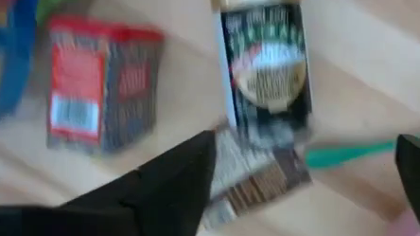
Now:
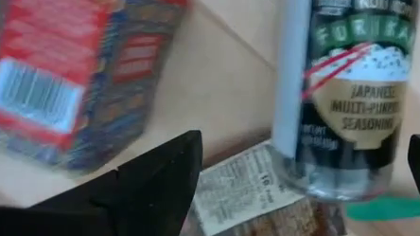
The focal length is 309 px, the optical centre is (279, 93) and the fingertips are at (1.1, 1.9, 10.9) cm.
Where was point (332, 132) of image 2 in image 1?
[251, 104]
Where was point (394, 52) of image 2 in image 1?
[279, 45]
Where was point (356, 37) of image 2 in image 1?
[250, 42]
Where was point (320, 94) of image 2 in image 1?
[240, 81]
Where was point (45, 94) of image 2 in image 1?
[80, 114]
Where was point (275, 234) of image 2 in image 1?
[257, 189]
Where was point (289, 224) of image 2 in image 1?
[265, 180]
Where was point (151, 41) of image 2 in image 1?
[140, 70]
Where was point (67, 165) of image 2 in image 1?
[99, 152]
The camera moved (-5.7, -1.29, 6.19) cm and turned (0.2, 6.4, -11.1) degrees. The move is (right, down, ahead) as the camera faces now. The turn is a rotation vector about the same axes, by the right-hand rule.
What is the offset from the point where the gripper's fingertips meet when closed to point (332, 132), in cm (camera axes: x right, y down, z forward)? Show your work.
Match in image 1: (251, 104)
Lens distortion: small
Corrected for the turn = (251, 104) rotated by (-0.2, -6.4, 11.1) degrees = (214, 96)
Disparity in x = 214 - 332 = -118 px
Pixels from centre = 214 - 279 = -65 px
Depth = (focal length * move right - pixels from centre * move ahead) / disparity = (309 * (-5.7) - (-65) * 6.19) / (-118) = (-1761.3 - (-402.35)) / (-118) = -1358.95 / (-118) = 11.5 cm
Right of the camera = (x - centre x) * depth / focal length = (332 - 279) * 11.5 / 309 = 2.0 cm
Down from the camera = (y - centre y) * depth / focal length = (132 - 93) * 11.5 / 309 = 1.5 cm
From the fingertips = (right, down, depth) - fingertips = (2.0, 1.5, 11.5) - (1.1, 1.9, 10.9) = (0.9, -0.4, 0.6) cm
Would closing now pinch that exact spot? maybe
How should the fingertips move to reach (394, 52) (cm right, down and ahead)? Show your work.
Match in image 1: (279, 45)
Lens distortion: small
Corrected for the turn = (279, 45) rotated by (-0.2, -6.4, 11.1) degrees = (254, 43)
Disparity in x = 254 - 394 = -140 px
Pixels from centre = 254 - 279 = -25 px
Depth = (focal length * move right - pixels from centre * move ahead) / disparity = (309 * (-5.7) - (-25) * 6.19) / (-140) = (-1761.3 - (-154.75)) / (-140) = -1606.55 / (-140) = 11.5 cm
Right of the camera = (x - centre x) * depth / focal length = (394 - 279) * 11.5 / 309 = 4.3 cm
Down from the camera = (y - centre y) * depth / focal length = (52 - 93) * 11.5 / 309 = -1.5 cm
From the fingertips = (right, down, depth) - fingertips = (4.3, -1.5, 11.5) - (1.1, 1.9, 10.9) = (3.2, -3.4, 0.6) cm
Would closing now pinch that exact spot? no
